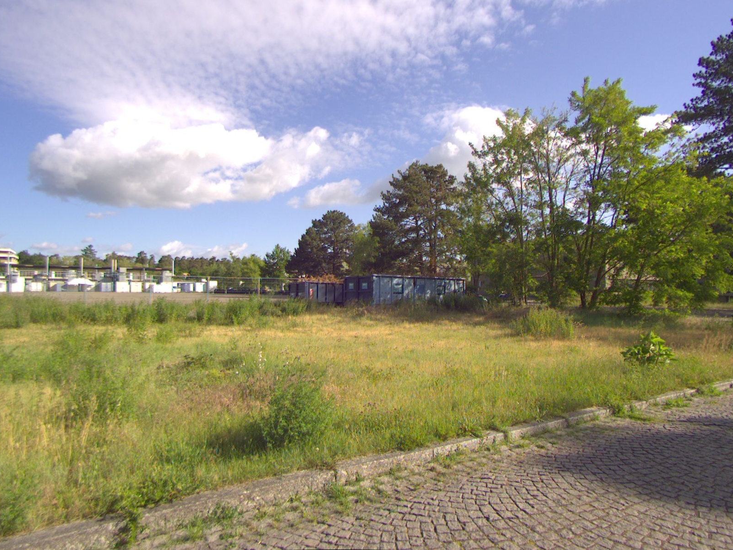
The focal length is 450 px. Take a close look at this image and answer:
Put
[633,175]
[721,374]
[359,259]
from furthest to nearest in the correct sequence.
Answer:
1. [359,259]
2. [633,175]
3. [721,374]

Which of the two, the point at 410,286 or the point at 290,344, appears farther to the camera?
the point at 410,286

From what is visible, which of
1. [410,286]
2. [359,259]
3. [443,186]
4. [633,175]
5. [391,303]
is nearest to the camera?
[633,175]

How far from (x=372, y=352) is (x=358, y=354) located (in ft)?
0.96

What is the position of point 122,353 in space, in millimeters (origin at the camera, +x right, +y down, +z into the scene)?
(-4595, 1422, 8255)

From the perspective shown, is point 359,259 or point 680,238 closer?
point 680,238

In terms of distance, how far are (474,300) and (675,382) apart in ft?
47.2

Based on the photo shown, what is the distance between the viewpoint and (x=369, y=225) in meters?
74.8

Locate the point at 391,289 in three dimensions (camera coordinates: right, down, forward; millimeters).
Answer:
(1215, 719, 22522)

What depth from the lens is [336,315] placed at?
17490 mm

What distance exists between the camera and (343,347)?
10.2 metres

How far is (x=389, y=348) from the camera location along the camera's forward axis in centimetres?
977

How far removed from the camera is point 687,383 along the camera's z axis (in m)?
7.33

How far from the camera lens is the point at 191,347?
9.22 meters

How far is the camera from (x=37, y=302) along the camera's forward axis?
1400 cm

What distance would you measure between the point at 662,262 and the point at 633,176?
3.20 m

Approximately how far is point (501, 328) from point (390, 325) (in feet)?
11.2

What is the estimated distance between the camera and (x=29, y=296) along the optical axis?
15.1m

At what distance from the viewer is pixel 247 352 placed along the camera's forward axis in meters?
8.33

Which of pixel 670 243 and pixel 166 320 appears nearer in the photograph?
pixel 166 320

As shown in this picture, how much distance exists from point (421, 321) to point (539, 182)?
13.7m

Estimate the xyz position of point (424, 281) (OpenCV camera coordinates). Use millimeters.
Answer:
(3036, 328, 23970)

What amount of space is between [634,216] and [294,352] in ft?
56.4
